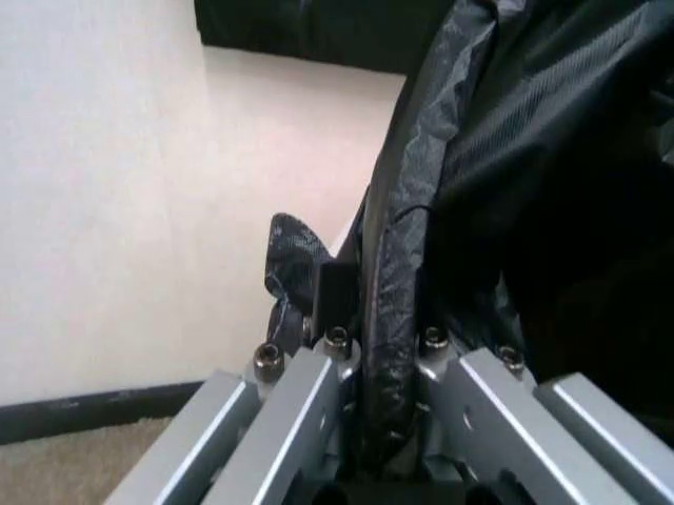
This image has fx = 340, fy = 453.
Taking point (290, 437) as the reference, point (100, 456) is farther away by forty centimetres.
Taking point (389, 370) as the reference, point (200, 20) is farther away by eighteen centimetres.
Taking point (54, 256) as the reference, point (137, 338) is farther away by eight centimetres.
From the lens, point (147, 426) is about fifty centimetres away.
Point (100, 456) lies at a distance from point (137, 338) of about fifteen centimetres.
